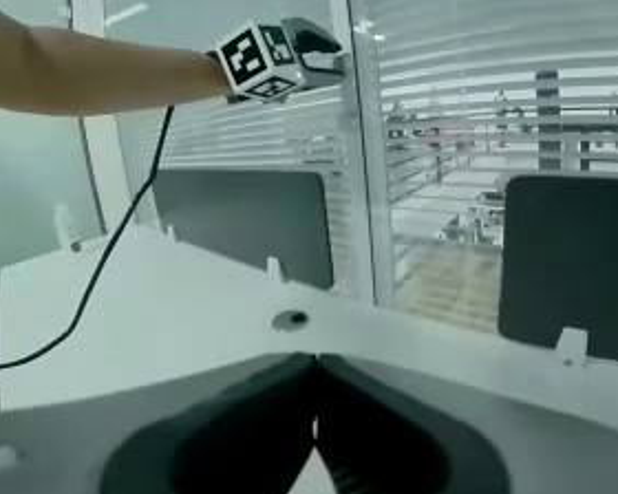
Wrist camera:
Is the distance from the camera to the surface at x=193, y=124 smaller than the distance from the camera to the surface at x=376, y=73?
nope
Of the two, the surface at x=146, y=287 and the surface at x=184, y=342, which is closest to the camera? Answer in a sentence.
Of the surface at x=146, y=287 and the surface at x=184, y=342, the shallower in depth is the surface at x=184, y=342.
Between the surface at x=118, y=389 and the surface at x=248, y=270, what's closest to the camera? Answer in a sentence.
Out of the surface at x=118, y=389 and the surface at x=248, y=270, closest to the camera is the surface at x=118, y=389.
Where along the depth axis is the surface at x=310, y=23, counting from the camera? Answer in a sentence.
Looking through the camera, the surface at x=310, y=23 is about 42.1 cm away.
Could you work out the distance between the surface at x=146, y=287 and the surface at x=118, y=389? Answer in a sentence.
The surface at x=118, y=389 lies at a distance from the surface at x=146, y=287 of about 35.7 cm.
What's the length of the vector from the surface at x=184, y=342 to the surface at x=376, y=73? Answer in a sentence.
A straight line from the surface at x=184, y=342 to the surface at x=376, y=73 would be 56.9 cm long.
